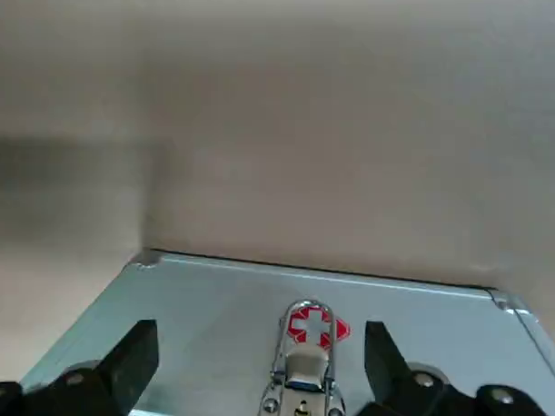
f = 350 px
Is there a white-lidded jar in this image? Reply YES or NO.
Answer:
NO
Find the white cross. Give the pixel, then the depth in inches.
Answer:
column 316, row 326, 6.8 in
